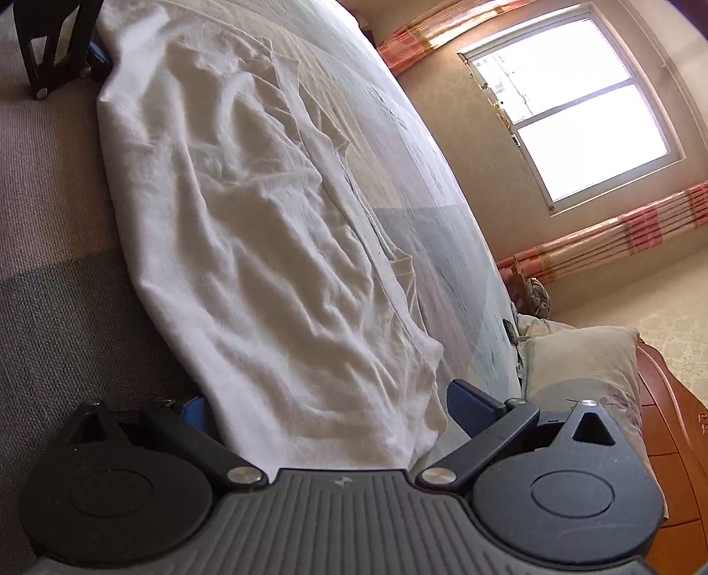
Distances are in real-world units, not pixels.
The distance of the spot at (265, 309) from the spot at (610, 254) is about 241.6 cm.
Of the spot at (265, 309) and the spot at (177, 396), the one nearer the lens is the spot at (177, 396).
The spot at (94, 340) has a depth from the camera of 10.3 cm.
